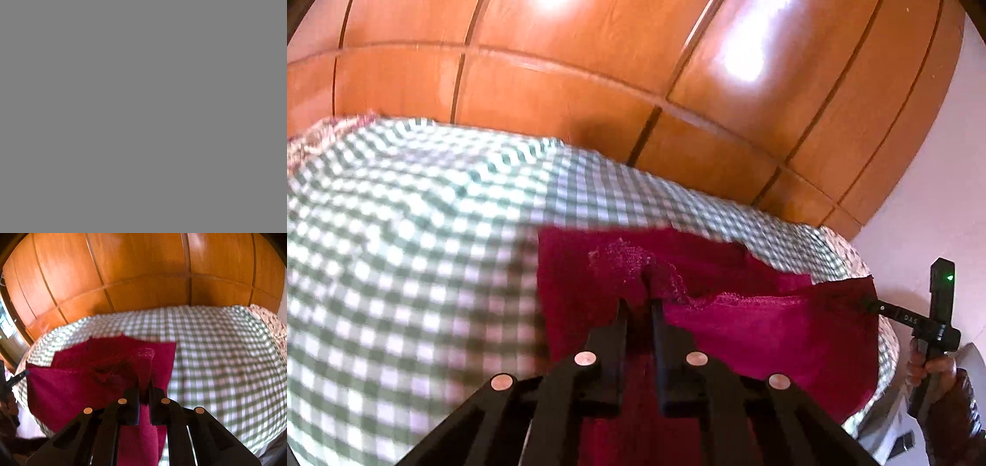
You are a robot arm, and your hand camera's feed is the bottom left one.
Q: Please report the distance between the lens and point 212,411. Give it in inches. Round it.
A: 7 in.
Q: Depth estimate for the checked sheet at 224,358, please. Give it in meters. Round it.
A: 0.24 m.
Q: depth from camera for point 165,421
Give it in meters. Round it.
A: 0.07 m.
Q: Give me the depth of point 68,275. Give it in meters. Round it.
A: 0.37 m.
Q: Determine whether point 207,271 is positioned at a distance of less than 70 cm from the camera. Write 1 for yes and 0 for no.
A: 1
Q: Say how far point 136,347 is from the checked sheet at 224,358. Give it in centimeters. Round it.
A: 25 cm.
